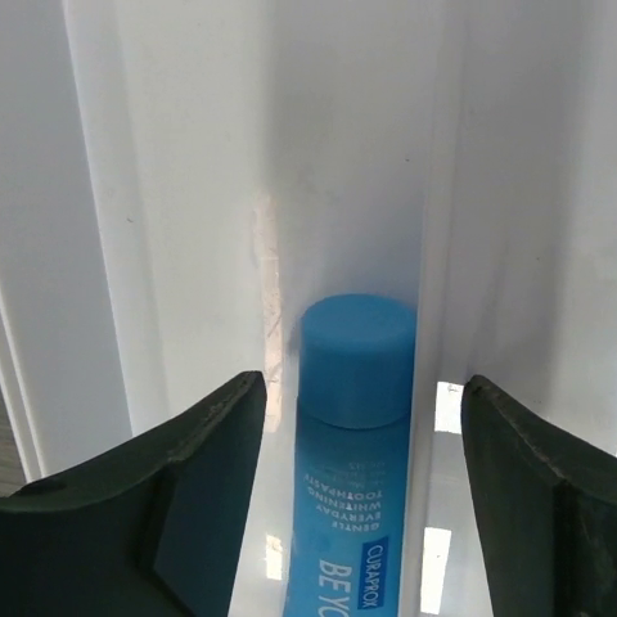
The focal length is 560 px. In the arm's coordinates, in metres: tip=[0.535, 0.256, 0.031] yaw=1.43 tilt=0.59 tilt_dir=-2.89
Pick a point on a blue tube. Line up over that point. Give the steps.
Blue tube: pixel (355, 327)
Spot straight below the gripper: (358, 382)
Offset right in the image ≈ 0.003 m
Offset up in the image ≈ 0.021 m
Image right, in the arm's axes = (cos(yaw), sin(yaw)) = (cos(1.43), sin(1.43)) = (0.140, 0.990)
Image up, in the arm's axes = (-sin(yaw), cos(yaw)) = (-0.990, 0.140)
Move = offset right · image right + offset up · image up = 0.003 · (0.140, 0.990) + 0.021 · (-0.990, 0.140) = (-0.020, 0.006) m
New position = tip + move = (0.535, 0.256) + (-0.020, 0.006) = (0.515, 0.262) m
Length of the move = √((-0.020)² + 0.006²) = 0.021 m
Already lined up (within 0.02 m)? 0.021 ≥ 0.02, so no
